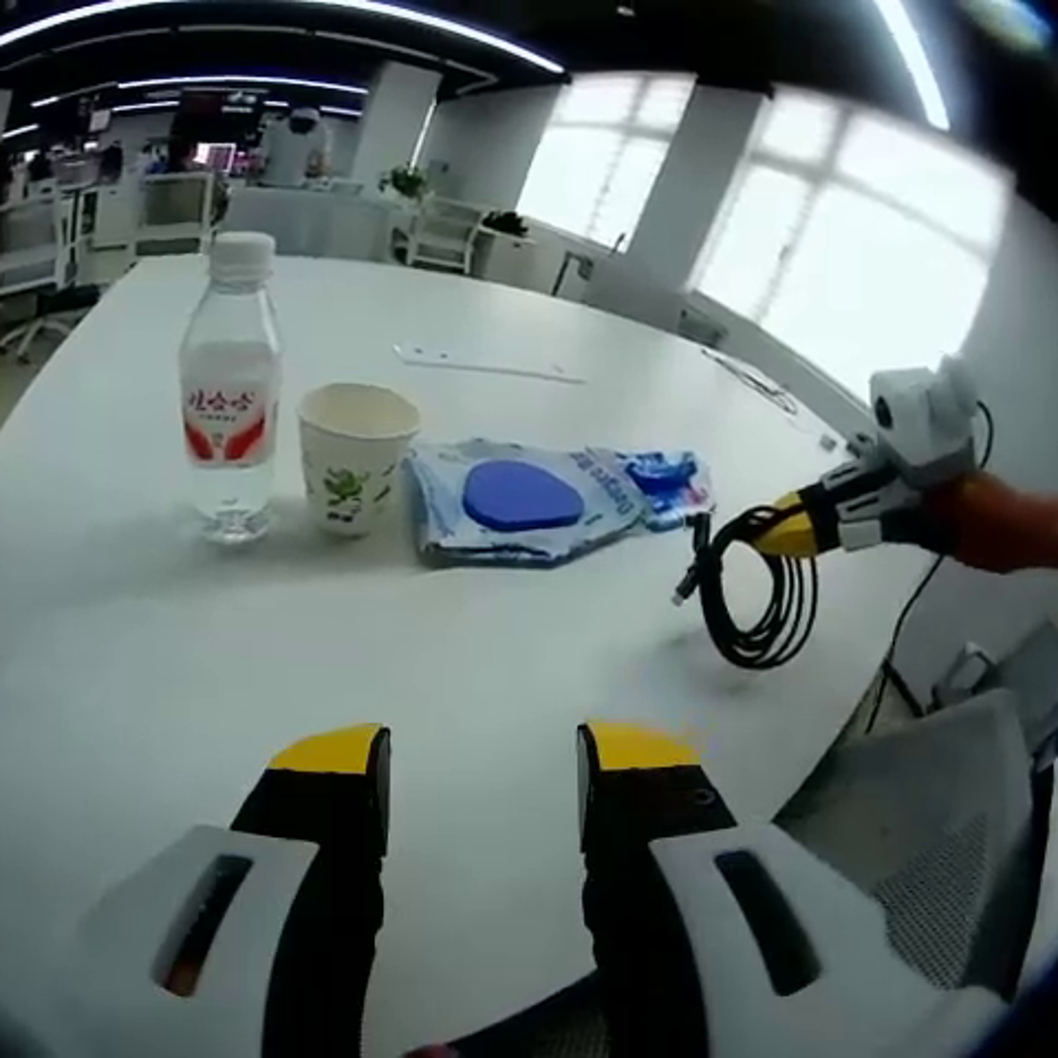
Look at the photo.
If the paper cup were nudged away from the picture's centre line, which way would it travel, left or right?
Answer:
left
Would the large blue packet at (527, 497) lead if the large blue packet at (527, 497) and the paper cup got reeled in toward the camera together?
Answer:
no
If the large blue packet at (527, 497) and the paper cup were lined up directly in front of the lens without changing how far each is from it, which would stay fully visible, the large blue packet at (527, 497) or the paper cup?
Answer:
the paper cup
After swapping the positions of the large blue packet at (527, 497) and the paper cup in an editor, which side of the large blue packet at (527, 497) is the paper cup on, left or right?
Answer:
right
